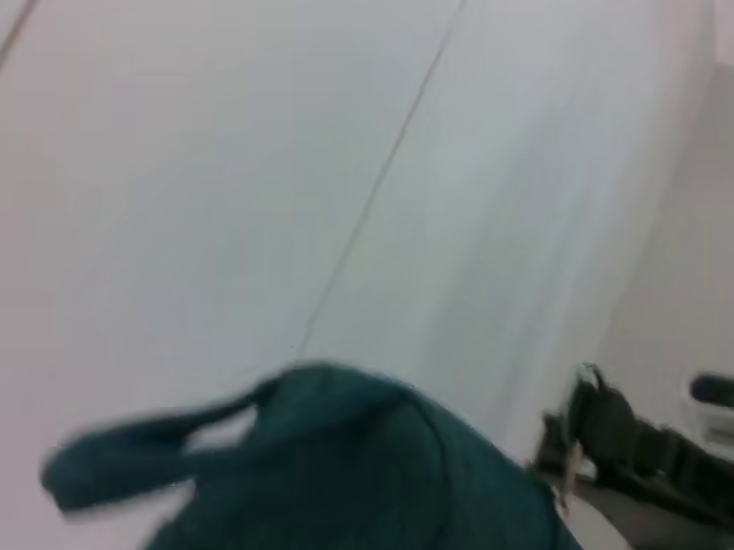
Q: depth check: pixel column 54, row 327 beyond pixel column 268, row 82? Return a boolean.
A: False
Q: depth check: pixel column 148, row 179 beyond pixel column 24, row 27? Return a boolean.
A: True
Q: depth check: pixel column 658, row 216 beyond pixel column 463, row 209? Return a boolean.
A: True
